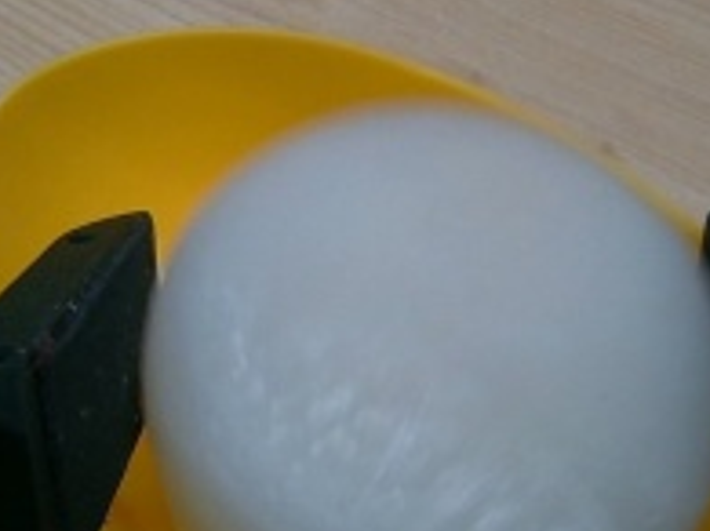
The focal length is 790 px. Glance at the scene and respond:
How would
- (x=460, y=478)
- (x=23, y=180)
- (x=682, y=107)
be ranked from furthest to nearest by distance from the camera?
(x=682, y=107), (x=23, y=180), (x=460, y=478)

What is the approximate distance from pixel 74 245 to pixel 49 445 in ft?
0.083

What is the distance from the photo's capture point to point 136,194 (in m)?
0.111

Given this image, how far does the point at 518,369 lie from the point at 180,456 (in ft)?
0.098

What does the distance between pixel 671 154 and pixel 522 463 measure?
4.96 inches

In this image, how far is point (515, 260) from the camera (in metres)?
0.070

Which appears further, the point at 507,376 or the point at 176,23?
the point at 176,23

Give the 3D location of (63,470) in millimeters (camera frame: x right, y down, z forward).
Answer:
(-26, 18, 70)

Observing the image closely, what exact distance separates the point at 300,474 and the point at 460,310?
19 millimetres

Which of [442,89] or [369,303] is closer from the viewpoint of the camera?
[369,303]

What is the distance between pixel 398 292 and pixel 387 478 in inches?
0.61

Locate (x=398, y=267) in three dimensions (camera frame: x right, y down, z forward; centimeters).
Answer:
(0.4, 0.0, 7.6)

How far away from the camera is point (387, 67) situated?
0.370ft

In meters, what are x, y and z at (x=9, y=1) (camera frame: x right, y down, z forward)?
(-0.084, -0.064, 0.190)

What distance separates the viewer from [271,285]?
0.078m

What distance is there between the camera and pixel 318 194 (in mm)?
89

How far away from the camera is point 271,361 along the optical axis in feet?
0.223

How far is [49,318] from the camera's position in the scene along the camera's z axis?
7.2cm

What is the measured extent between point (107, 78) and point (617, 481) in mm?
90

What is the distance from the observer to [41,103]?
0.371ft

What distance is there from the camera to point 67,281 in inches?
3.09

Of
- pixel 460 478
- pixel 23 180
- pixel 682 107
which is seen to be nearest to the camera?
pixel 460 478

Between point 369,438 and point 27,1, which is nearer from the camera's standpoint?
point 369,438
